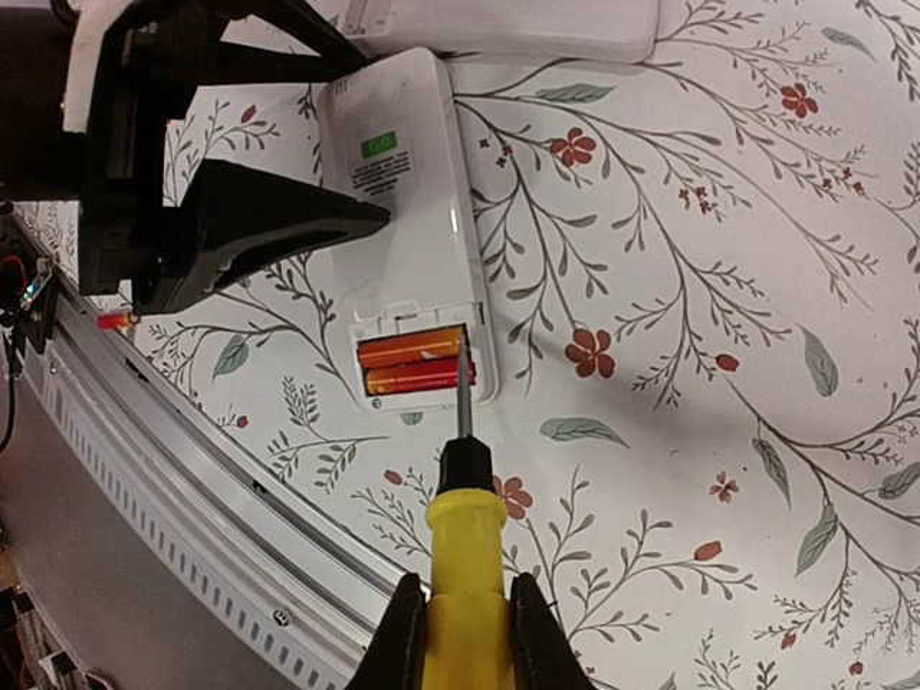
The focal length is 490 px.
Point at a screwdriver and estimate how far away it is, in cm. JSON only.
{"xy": [467, 647], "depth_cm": 6.9}
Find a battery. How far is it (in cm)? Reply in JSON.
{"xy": [436, 374], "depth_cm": 17.2}
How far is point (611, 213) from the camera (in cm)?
16.1
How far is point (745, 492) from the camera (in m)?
0.150
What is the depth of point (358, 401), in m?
0.201
